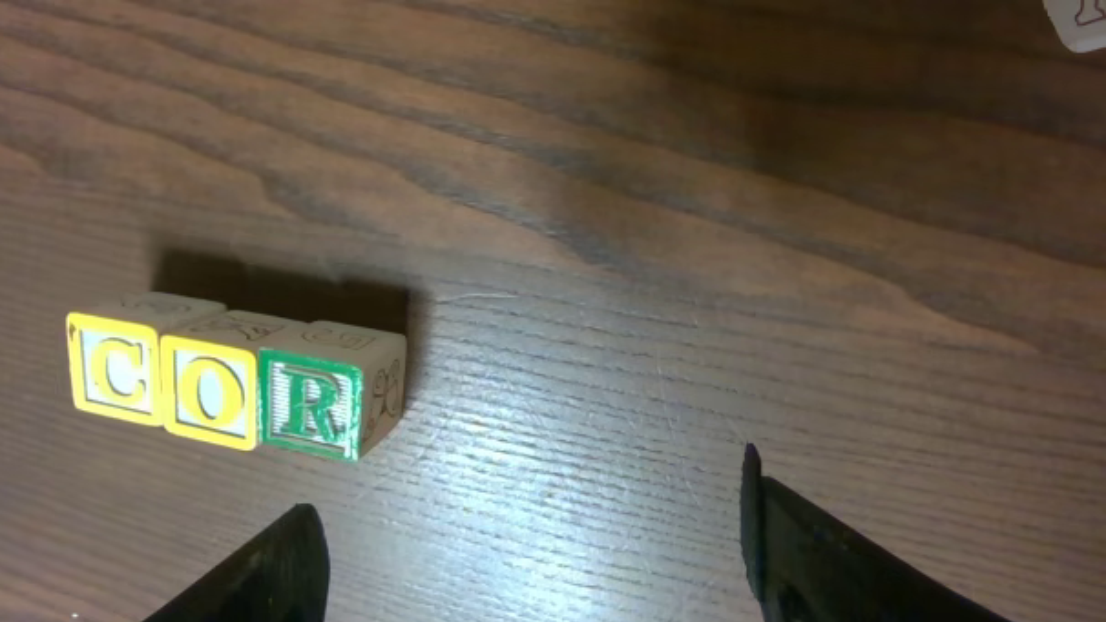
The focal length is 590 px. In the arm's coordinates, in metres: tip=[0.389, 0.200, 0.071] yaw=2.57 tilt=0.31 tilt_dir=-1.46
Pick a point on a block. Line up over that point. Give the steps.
Block: at (333, 363)
Spot straight below the gripper: (571, 395)
Gap right in the image ≈ -0.058 m
Gap up in the image ≈ 0.014 m
Image right, in the arm's axes = (cos(yaw), sin(yaw)) = (cos(2.57), sin(2.57)) = (-0.841, 0.541)
Image up, in the arm's axes = (-sin(yaw), cos(yaw)) = (-0.541, -0.841)
Move = gap right × image right + gap up × image up = -0.058 × (-0.841, 0.541) + 0.014 × (-0.541, -0.841) = (0.041, -0.043) m
Goal = tip + move = (0.389, 0.200) + (0.041, -0.043) = (0.430, 0.157) m
Distance to move = √(0.041² + (-0.043)²) = 0.059 m
Lined up to begin with (within 0.02 m)? 0.059 ≥ 0.02, so no
